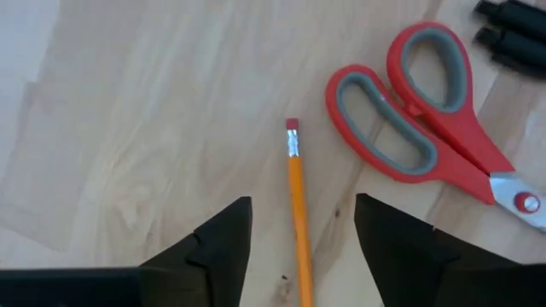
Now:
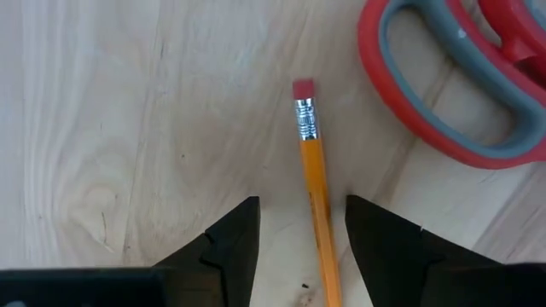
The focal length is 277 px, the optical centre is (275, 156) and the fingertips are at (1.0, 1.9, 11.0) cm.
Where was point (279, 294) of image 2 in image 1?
[262, 286]
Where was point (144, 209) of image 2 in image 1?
[170, 204]
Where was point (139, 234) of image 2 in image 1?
[162, 225]
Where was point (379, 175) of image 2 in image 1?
[341, 185]
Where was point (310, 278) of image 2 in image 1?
[289, 270]
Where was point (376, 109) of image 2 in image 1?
[337, 141]
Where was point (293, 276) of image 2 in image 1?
[275, 268]
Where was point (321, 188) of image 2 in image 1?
[300, 191]
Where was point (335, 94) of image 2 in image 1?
[312, 130]
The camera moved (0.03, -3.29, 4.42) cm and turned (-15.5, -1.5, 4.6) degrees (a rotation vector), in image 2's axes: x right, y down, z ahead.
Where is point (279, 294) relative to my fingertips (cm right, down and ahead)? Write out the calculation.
Match in image 1: (262, 286)
Lens distortion: small
With the camera's turn undone = (262, 286) rotated by (15.5, 1.5, -4.6) degrees = (277, 203)
Parallax in y = 203 − 294 = -91 px
Pixels from centre = 203 − 156 = 47 px
Depth = (focal length × move down − pixels from centre × move ahead) ÷ parallax = (277 × (-3.29) − 47 × 4.42) ÷ (-91) = (-911.33 − 207.74) ÷ (-91) = -1119.07 ÷ (-91) = 12.3 cm
Right of the camera = (x − centre x) × depth ÷ focal length = (279 − 275) × 12.3 ÷ 277 = 0.2 cm
Down from the camera = (y − centre y) × depth ÷ focal length = (294 − 156) × 12.3 ÷ 277 = 6.1 cm
From the fingertips = (right, down, depth) − fingertips = (0.2, 6.1, 12.3) − (1.0, 1.9, 11.0) = (-0.8, 4.2, 1.3) cm
Is that point where the fingertips would close? no
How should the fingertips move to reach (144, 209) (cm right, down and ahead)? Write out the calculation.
Match in image 1: (170, 204)
Lens distortion: small
With the camera's turn undone = (170, 204) rotated by (15.5, 1.5, -4.6) degrees = (181, 136)
Parallax in y = 136 − 209 = -73 px
Pixels from centre = 136 − 156 = -20 px
Depth = (focal length × move down − pixels from centre × move ahead) ÷ parallax = (277 × (-3.29) − (-20) × 4.42) ÷ (-73) = (-911.33 − (-88.4)) ÷ (-73) = -822.93 ÷ (-73) = 11.3 cm
Right of the camera = (x − centre x) × depth ÷ focal length = (144 − 275) × 11.3 ÷ 277 = -5.3 cm
Down from the camera = (y − centre y) × depth ÷ focal length = (209 − 156) × 11.3 ÷ 277 = 2.2 cm
From the fingertips = (right, down, depth) − fingertips = (-5.3, 2.2, 11.3) − (1.0, 1.9, 11.0) = (-6.3, 0.3, 0.3) cm
Is that point where the fingertips would close? no
